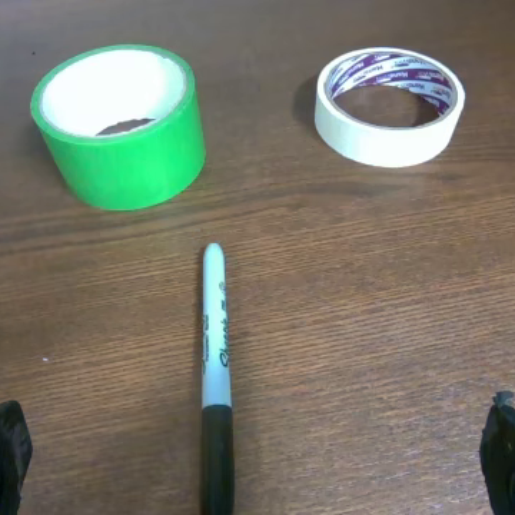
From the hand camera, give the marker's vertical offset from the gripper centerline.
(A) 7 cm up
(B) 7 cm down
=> (B)
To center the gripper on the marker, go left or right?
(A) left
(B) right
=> (A)
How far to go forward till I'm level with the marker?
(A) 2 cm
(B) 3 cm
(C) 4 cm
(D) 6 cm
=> (D)
